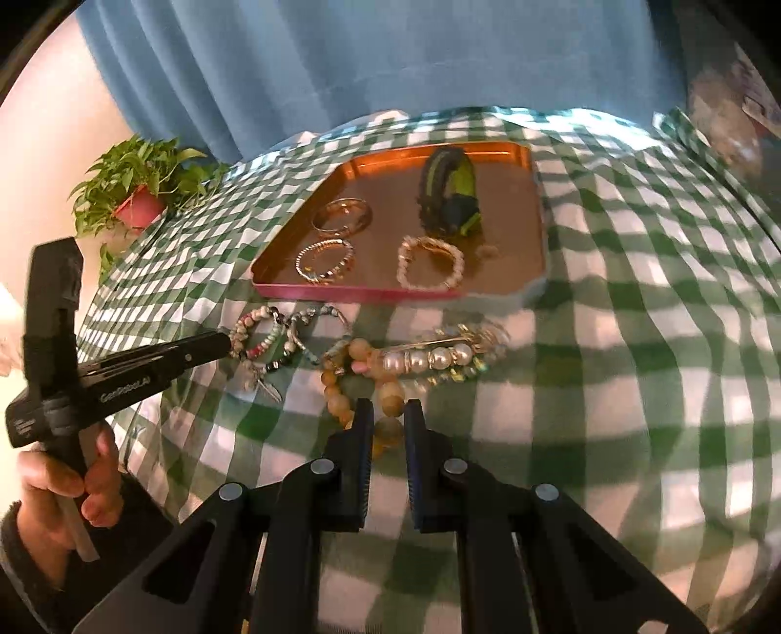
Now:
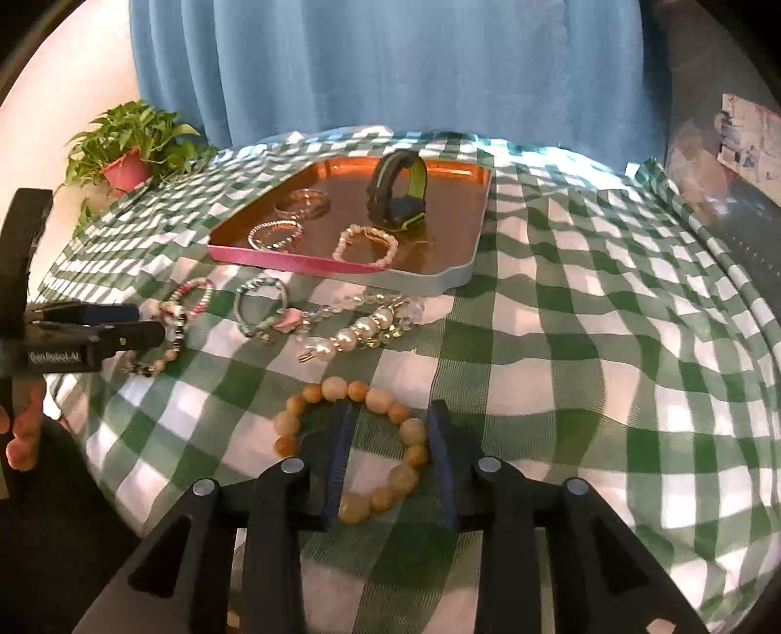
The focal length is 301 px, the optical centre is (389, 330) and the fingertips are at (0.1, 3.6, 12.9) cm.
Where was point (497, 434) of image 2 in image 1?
[597, 460]
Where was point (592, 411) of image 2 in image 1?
[675, 421]
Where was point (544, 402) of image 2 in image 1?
[637, 420]
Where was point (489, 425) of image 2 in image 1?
[590, 451]
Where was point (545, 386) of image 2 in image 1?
[635, 404]
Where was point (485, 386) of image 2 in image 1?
[582, 411]
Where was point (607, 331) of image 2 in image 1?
[680, 332]
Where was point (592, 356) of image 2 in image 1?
[672, 365]
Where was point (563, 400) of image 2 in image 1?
[651, 416]
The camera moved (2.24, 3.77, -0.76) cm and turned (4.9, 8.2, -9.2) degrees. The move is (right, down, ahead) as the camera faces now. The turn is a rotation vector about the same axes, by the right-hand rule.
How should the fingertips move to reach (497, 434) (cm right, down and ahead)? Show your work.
In image 1: (597, 460)
Lens distortion: too large to triangulate
Depth ≈ 11.6 cm
Right of the camera ≈ 4.6 cm
Down from the camera ≈ 4.4 cm
Offset = (right, down, depth) - fingertips = (4.6, 4.4, 11.6) - (0.1, 3.6, 12.9) = (4.5, 0.8, -1.3) cm
Between the fingers? maybe
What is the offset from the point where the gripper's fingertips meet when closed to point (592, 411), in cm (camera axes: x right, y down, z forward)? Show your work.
In image 1: (675, 421)
Lens distortion: too large to triangulate
Depth ≈ 11.3 cm
Right of the camera ≈ 9.5 cm
Down from the camera ≈ 3.8 cm
Offset = (right, down, depth) - fingertips = (9.5, 3.8, 11.3) - (0.1, 3.6, 12.9) = (9.4, 0.2, -1.6) cm
Between the fingers? no
